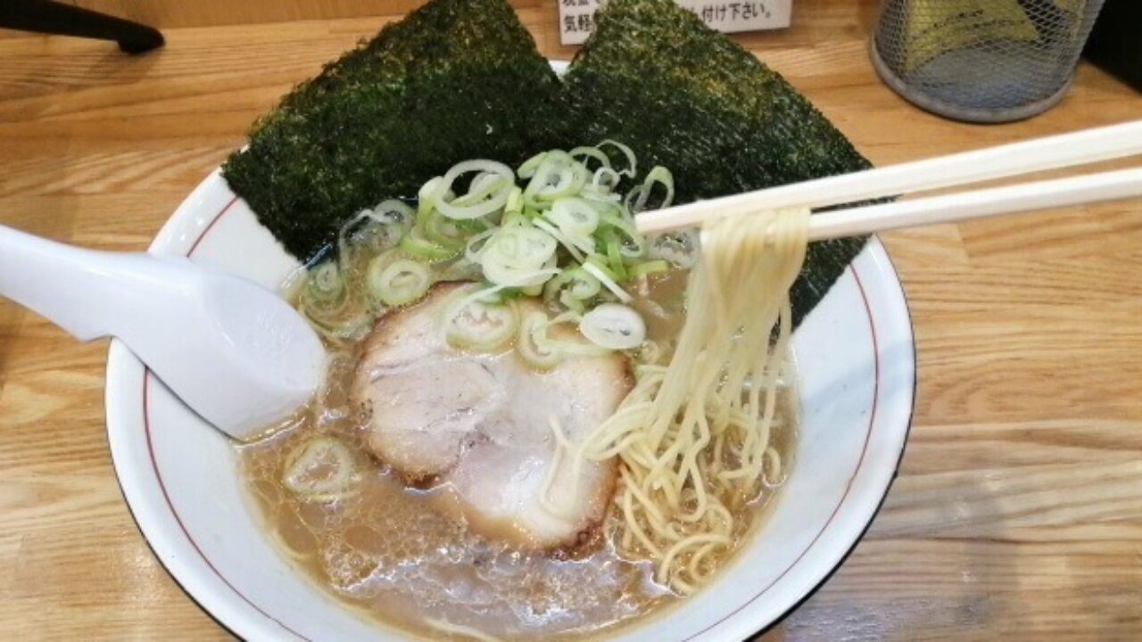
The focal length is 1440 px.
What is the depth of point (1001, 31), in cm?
47.5
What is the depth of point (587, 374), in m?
0.41
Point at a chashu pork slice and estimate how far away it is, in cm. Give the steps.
Location: (490, 426)
Opposite edges: (364, 349), (608, 502)
Span in pixels = sqrt((608 - 364)^2 + (502 - 349)^2) = 288 px
True span ≈ 8.1 cm
Distance from the camera = focal length * true span / span in pixels = 1440 * 8.1 / 288 = 40.5 cm
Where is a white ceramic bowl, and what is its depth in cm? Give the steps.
Location: (734, 605)
Opposite edges: (118, 463), (900, 451)
Span in pixels = sqrt((900 - 118)^2 + (463 - 451)^2) = 782 px
True span ≈ 19.4 cm
Distance from the camera = focal length * true span / span in pixels = 1440 * 19.4 / 782 = 35.7 cm
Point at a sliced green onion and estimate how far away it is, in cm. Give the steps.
Location: (478, 192)
Opposite edges: (433, 206), (514, 176)
Span in pixels = sqrt((514 - 433)^2 + (206 - 176)^2) = 86 px
True span ≈ 2.6 cm
Distance from the camera = focal length * true span / span in pixels = 1440 * 2.6 / 86 = 43.5 cm
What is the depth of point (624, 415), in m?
0.39
